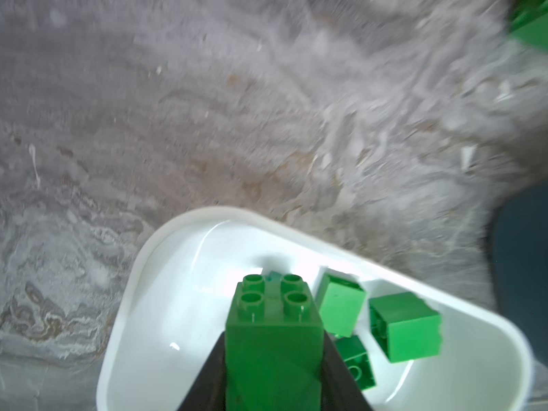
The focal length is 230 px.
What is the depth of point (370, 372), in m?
0.180
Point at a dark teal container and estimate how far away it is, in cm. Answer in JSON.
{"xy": [544, 251], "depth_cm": 14.4}
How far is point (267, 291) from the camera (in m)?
0.091
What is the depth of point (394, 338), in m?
0.166
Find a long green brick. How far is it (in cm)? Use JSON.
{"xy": [275, 331], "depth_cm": 7.3}
